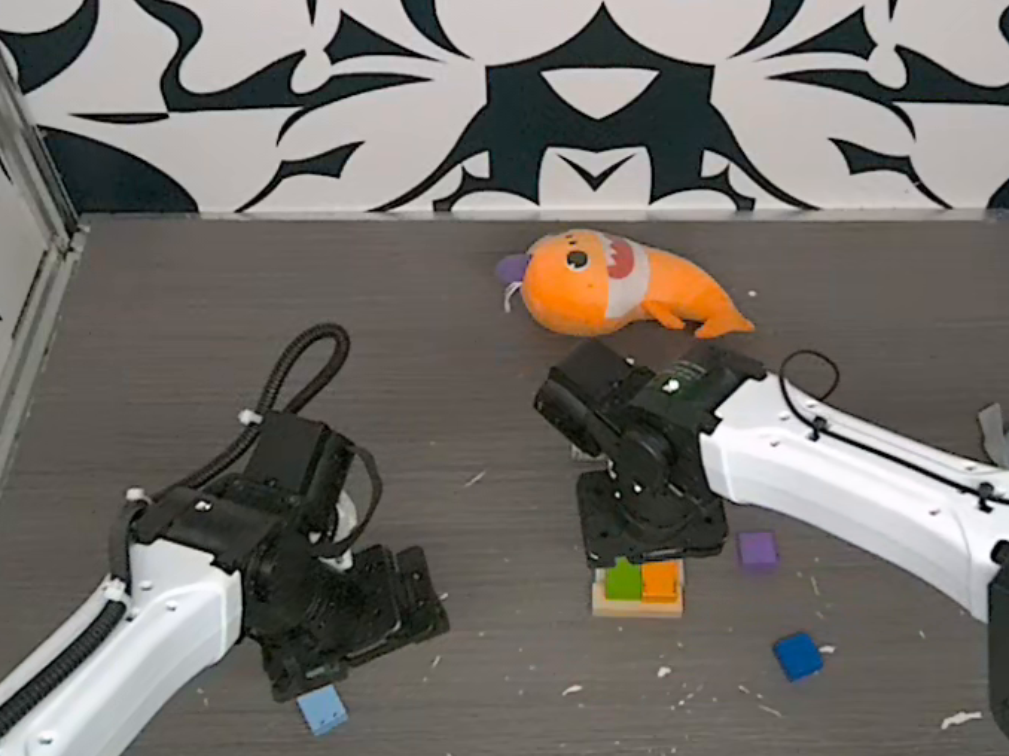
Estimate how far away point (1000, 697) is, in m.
0.54
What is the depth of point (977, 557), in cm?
51.8
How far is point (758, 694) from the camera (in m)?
0.90
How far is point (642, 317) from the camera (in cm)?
110.2
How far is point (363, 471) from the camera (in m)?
0.73
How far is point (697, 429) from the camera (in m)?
0.63
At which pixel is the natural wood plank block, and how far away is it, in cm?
(604, 606), 93.5 cm
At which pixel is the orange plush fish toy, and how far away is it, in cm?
(587, 296), 106.5 cm
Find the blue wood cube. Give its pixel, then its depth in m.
(799, 657), 0.920 m
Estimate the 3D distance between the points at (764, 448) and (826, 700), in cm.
39.6
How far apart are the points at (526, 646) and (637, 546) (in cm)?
18.4
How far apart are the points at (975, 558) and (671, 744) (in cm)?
42.7
